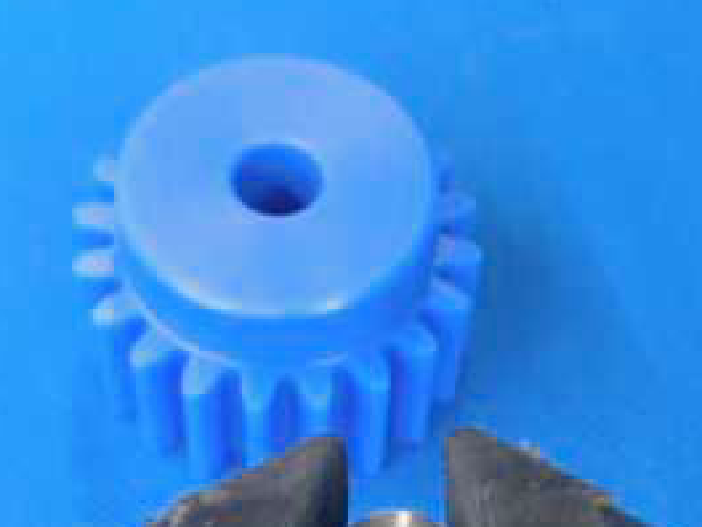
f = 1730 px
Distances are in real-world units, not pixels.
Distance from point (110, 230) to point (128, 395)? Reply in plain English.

The distance is about 27 millimeters.

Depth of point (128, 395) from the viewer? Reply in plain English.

Estimated at 279 millimeters.

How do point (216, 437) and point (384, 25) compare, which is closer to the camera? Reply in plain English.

Going with point (216, 437).

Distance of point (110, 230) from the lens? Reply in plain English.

The camera is 271 millimeters from point (110, 230).

